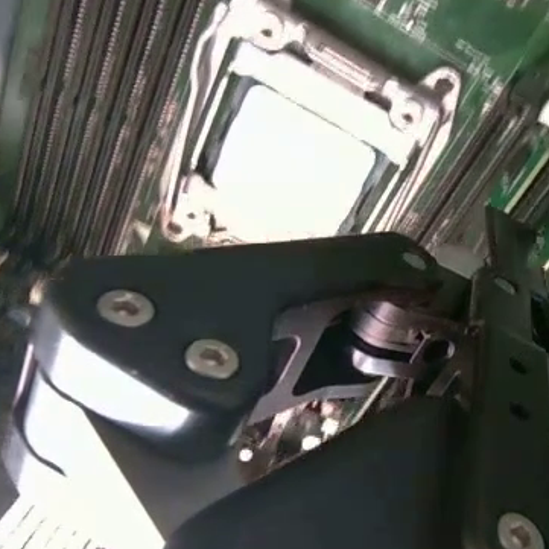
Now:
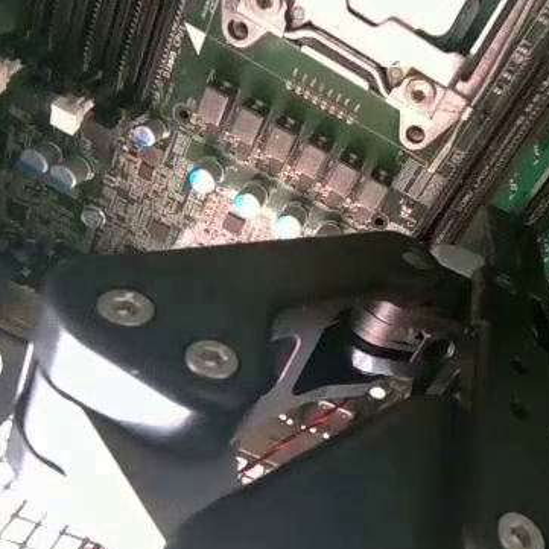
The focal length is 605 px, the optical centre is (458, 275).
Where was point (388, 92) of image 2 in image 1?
hidden
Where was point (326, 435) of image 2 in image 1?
hidden
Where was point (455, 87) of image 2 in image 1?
hidden
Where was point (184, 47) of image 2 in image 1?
[134, 238]
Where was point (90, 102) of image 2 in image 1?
hidden
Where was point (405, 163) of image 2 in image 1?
hidden
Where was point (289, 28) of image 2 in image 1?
[212, 230]
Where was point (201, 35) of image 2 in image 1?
[146, 230]
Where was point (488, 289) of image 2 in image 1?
on the gripper
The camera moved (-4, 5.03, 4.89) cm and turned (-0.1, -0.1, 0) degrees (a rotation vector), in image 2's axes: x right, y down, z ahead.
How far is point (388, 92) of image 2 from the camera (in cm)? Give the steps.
In image 1: hidden, so can't triangulate
Depth by eye: about 16.8 cm
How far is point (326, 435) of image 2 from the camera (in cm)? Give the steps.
In image 1: hidden, so can't triangulate
Depth by eye: about 22.8 cm
